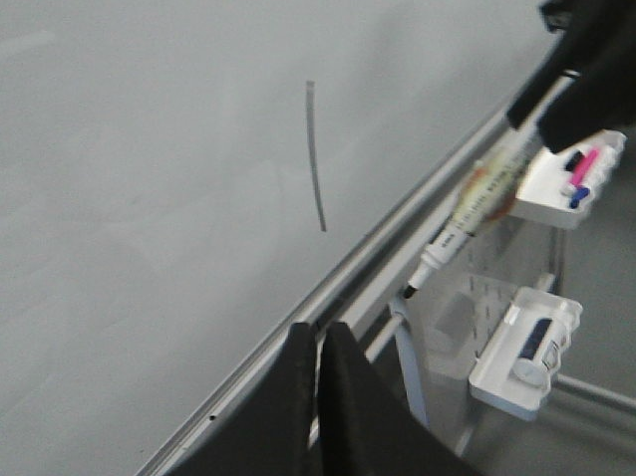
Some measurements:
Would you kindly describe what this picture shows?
A gripper holds a marker near the edge of a whiteboard that has a short dark line on it, with white trays holding markers at the right.
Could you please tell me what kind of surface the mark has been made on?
A whiteboard
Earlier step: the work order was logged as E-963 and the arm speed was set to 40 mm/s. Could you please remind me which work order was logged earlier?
The work order logged earlier was E-963.
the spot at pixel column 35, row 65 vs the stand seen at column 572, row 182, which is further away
the stand seen at column 572, row 182
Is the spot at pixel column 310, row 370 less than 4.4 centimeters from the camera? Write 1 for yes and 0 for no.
0
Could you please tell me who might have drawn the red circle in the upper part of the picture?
The mark there is not a red circle but a short, nearly straight dark line.
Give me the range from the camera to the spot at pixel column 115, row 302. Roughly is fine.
20 centimeters
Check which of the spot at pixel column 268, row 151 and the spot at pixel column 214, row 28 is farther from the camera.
the spot at pixel column 268, row 151
